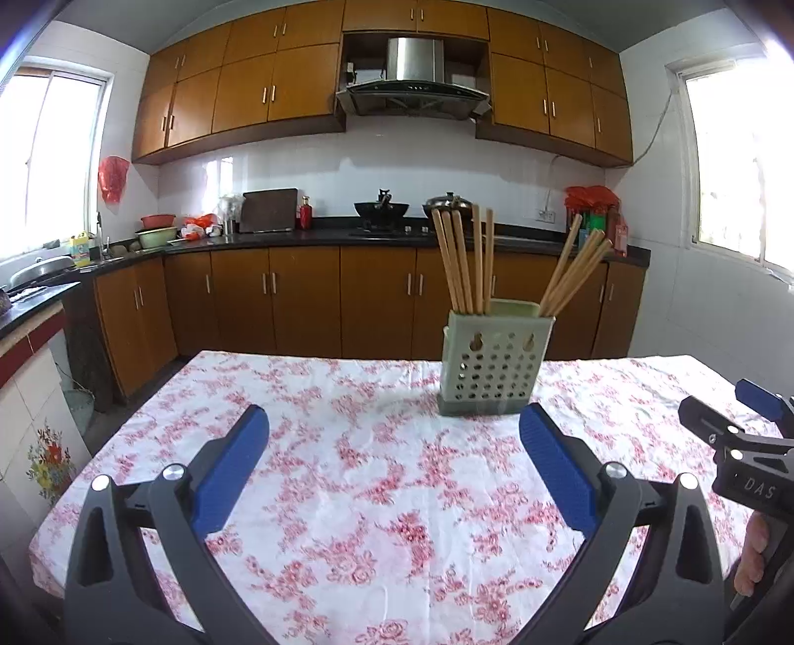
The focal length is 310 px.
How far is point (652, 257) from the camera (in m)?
1.384
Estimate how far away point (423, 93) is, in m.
1.274
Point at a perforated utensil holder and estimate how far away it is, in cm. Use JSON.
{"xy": [492, 356], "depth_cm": 34.9}
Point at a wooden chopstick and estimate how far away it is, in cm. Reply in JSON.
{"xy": [456, 214], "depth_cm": 24.9}
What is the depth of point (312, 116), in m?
1.367
